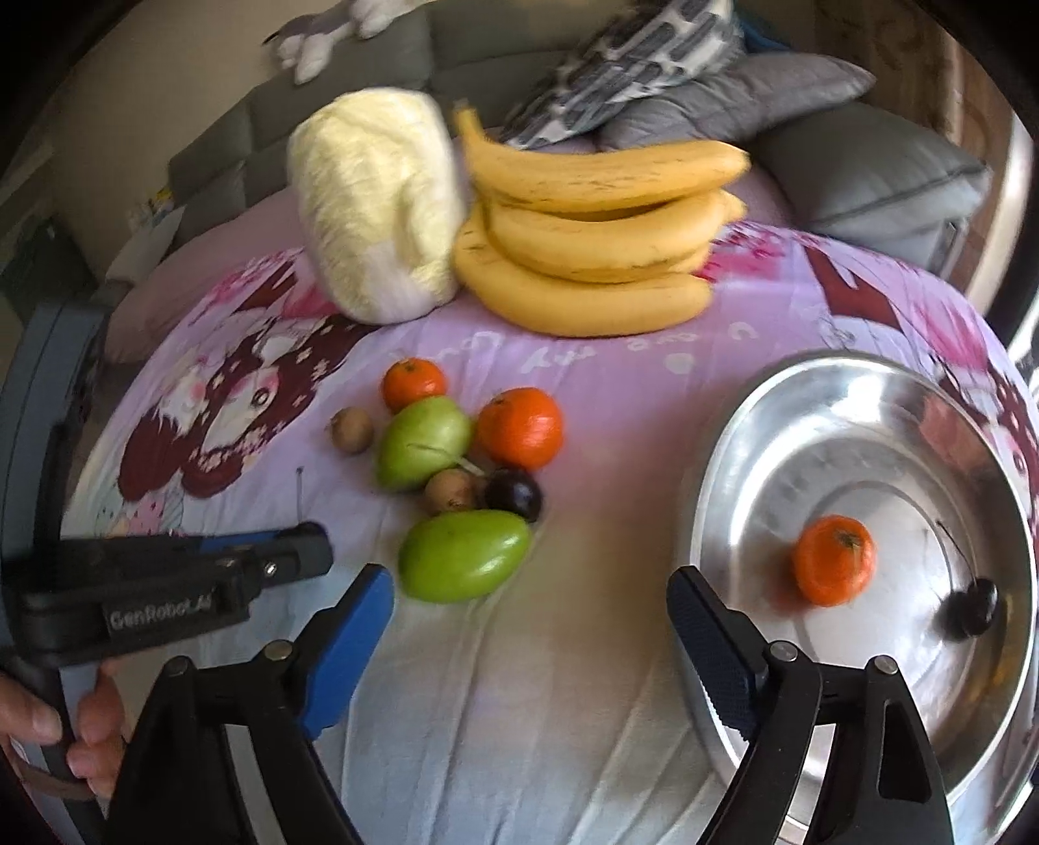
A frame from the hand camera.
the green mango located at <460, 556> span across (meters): 0.035
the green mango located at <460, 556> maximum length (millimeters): 51
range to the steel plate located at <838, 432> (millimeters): 167
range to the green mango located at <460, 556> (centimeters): 14.7
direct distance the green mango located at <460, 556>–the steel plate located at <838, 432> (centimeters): 20.2
